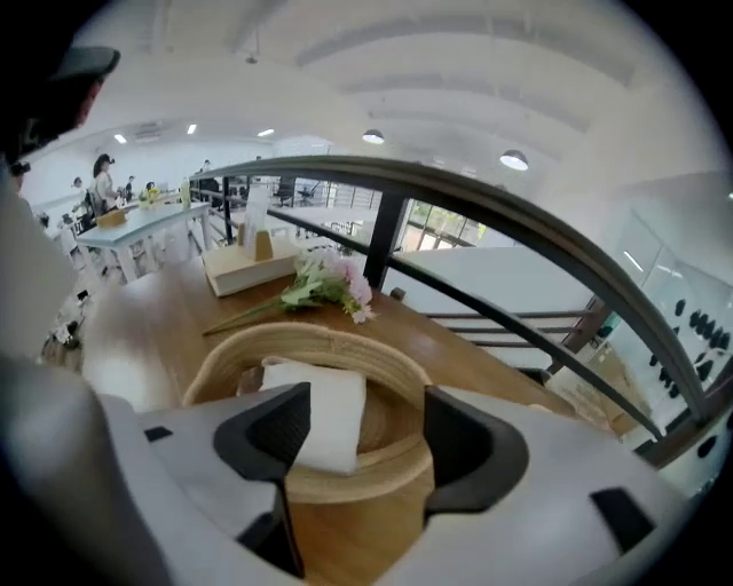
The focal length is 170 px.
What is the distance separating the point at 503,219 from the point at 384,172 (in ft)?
0.88

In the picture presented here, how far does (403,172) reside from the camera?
319 mm

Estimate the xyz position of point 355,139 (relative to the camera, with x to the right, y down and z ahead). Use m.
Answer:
(-0.317, -4.329, 3.795)

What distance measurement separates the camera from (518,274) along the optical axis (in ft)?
3.92

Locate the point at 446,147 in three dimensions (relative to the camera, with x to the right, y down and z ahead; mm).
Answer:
(2393, -4522, 4012)

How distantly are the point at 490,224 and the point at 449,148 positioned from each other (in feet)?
20.11

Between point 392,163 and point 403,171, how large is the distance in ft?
0.11

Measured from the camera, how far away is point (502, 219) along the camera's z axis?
25.9cm

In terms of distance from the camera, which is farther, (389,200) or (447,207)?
(389,200)

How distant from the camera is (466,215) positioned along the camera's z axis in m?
0.30

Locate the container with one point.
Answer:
(363,472)

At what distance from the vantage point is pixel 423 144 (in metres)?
4.29

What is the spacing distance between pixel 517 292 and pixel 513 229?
1.44 metres

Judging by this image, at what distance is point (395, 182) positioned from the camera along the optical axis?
13.44 inches

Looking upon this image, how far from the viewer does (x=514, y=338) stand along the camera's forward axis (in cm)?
132.2

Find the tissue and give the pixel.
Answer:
[329,418]

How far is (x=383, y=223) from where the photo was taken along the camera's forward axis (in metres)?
0.41

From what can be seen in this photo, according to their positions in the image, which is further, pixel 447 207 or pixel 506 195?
pixel 447 207

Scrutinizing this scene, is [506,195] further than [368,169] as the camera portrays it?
No
